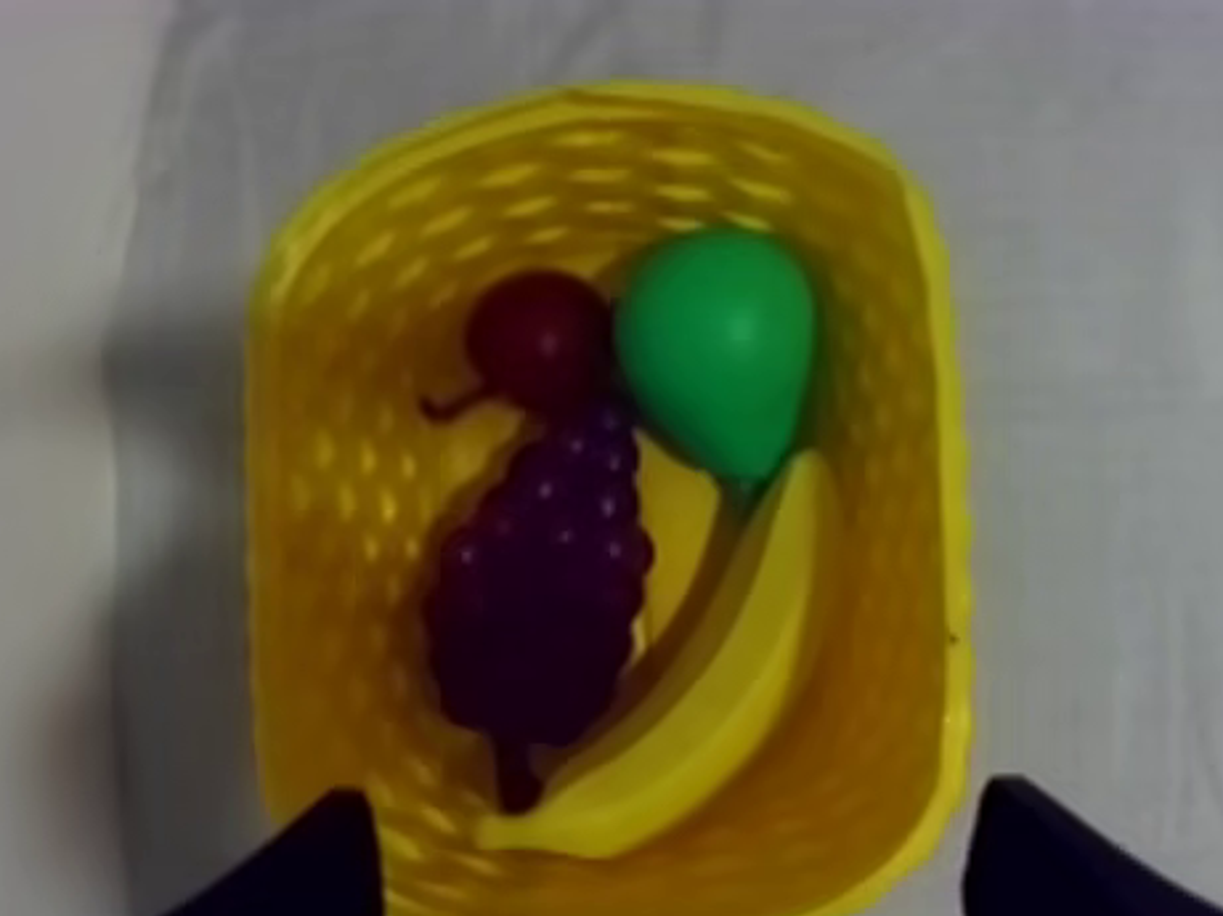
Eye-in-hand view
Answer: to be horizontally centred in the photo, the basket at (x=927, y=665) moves left.
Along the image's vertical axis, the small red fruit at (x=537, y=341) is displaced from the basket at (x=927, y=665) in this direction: up.
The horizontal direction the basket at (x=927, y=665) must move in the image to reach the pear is left.
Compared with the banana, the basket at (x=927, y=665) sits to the right in the photo.
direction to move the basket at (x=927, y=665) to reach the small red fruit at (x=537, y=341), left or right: left
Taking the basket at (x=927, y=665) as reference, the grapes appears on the left side in the photo.
